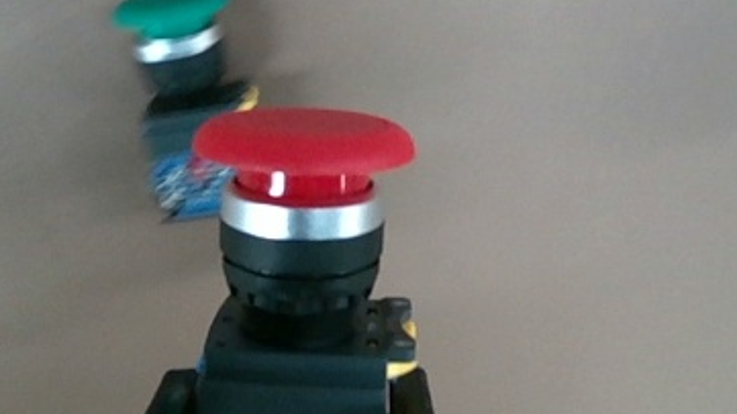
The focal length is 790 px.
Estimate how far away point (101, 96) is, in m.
0.297
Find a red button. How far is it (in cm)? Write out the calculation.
Pixel: (303, 158)
Opposite edges: (201, 157), (413, 157)
Size in pixels = 413 - 201 = 212 px
True size: about 3.8 cm
Depth = focal length * true size / size in pixels = 790 * 3.8 / 212 = 14.2 cm
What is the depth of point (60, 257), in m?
0.319
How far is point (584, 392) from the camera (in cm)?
34.0
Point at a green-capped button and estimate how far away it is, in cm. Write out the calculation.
Pixel: (174, 11)
Opposite edges: (115, 21), (228, 2)
Size in pixels = sqrt((228 - 115)^2 + (21 - 2)^2) = 115 px
True size: about 3.8 cm
Depth = focal length * true size / size in pixels = 790 * 3.8 / 115 = 26.1 cm
